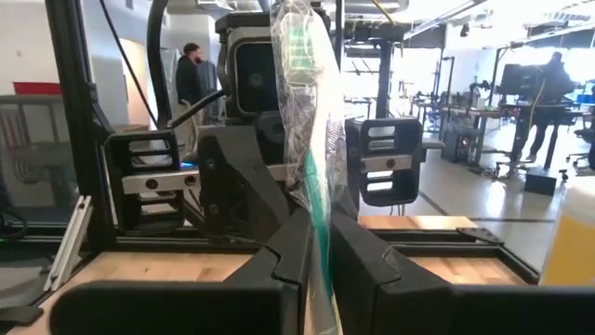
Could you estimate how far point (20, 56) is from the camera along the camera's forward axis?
257.6cm

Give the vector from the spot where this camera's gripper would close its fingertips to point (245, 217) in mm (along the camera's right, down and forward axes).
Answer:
(-36, 5, 44)

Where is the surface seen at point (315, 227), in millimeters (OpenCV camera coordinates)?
(7, 19, 98)

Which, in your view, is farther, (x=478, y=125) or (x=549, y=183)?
(x=478, y=125)

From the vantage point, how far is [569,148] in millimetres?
3648

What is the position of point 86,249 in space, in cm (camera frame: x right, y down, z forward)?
(-36.0, 13.8, 51.6)

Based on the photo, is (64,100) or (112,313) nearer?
(112,313)

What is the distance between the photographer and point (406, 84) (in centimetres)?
421.1

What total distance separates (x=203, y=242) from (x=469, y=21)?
15.925 ft

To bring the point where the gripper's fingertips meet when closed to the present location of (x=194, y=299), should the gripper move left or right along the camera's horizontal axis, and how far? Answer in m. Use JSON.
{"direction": "left", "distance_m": 0.022}

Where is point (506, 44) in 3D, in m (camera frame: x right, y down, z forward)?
(2.818, -1.677, 3.983)

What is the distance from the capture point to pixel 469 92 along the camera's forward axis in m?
4.062

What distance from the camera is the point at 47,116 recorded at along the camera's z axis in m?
2.327

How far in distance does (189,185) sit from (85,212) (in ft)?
1.411

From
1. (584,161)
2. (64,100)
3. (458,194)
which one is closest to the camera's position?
(64,100)

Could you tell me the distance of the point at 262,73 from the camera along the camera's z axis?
0.612 ft

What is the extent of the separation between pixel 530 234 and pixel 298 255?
297.6 centimetres

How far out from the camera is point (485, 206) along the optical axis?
289.7cm

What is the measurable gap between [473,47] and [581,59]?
1160 millimetres

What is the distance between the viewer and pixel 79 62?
0.442 meters

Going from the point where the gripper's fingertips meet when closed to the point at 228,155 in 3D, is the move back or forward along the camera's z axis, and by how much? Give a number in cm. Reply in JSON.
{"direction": "forward", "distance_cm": 4.4}

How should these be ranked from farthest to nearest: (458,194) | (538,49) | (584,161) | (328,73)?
1. (538,49)
2. (584,161)
3. (458,194)
4. (328,73)

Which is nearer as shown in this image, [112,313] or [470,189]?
[112,313]

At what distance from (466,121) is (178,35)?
380.3 centimetres

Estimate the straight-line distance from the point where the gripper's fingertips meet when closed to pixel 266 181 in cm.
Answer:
4.9

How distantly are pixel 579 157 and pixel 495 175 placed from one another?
91.4cm

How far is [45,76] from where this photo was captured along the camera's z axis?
266.4 centimetres
